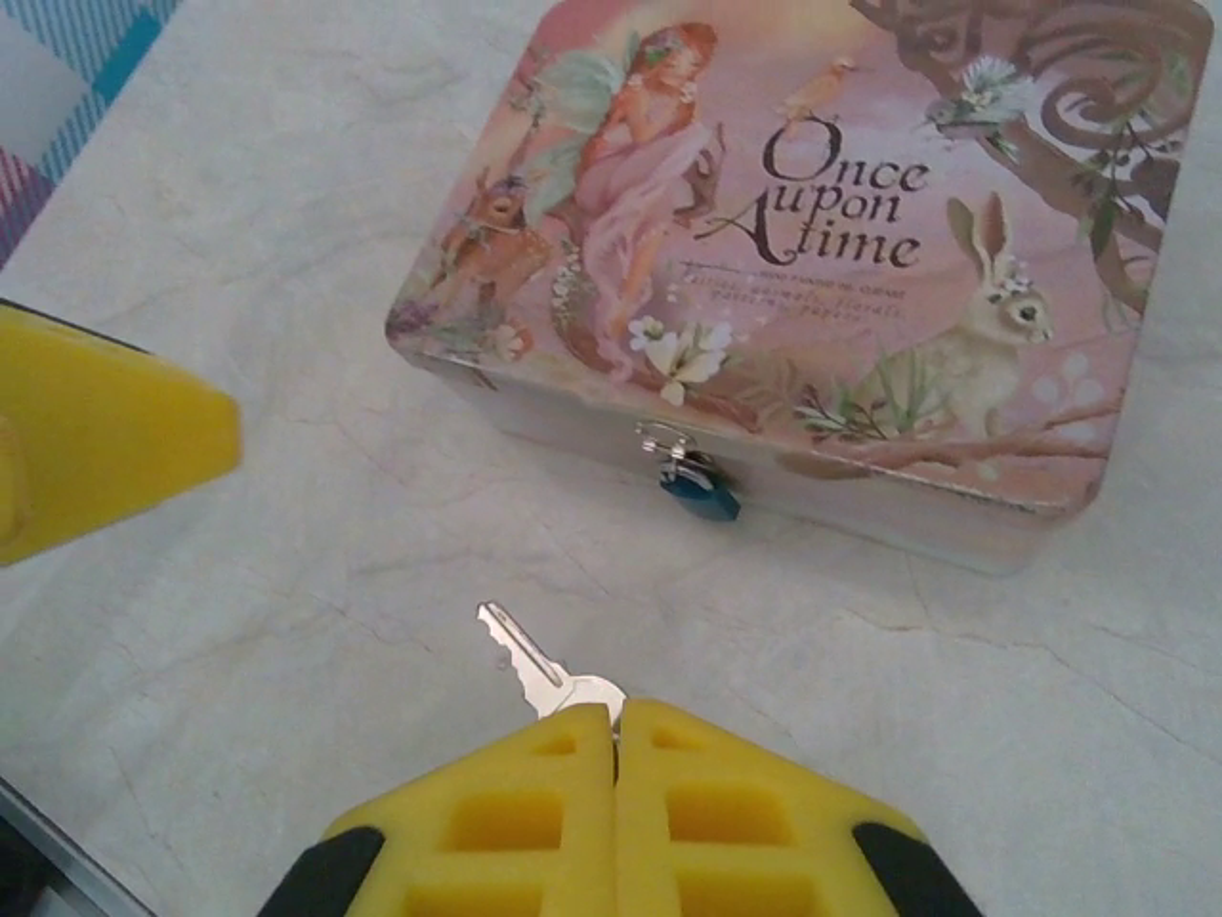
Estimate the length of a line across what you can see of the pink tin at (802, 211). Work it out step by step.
True size ≈ 24.2 cm
Opposite edges: (483, 132), (1146, 298)
Size in pixels = √((1146 − 483)² + (298 − 132)²) = 683 px
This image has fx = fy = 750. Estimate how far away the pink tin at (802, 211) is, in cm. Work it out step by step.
Distance = focal length × true size / size in pixels = 750 × 24.2 / 683 = 26.6 cm
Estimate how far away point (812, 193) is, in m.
0.251
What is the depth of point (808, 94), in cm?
26.6
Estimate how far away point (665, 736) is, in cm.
8.2
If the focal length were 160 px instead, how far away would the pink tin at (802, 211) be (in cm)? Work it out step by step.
Distance = focal length × true size / size in pixels = 160 × 24.2 / 683 = 5.7 cm
